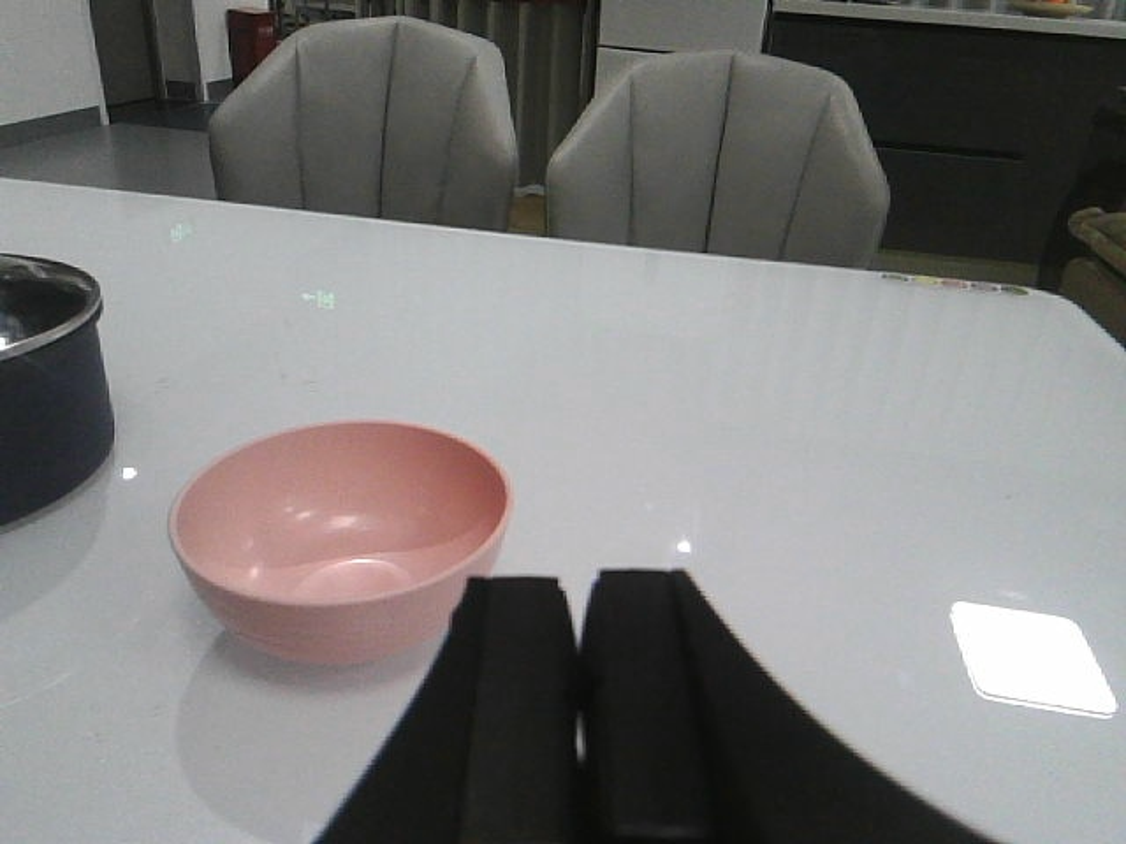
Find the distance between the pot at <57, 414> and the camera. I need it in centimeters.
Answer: 41.4 cm
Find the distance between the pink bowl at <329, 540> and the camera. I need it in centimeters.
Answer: 40.4 cm
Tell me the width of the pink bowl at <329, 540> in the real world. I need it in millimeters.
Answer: 124 mm
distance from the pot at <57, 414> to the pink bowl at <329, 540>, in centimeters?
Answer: 14.4 cm
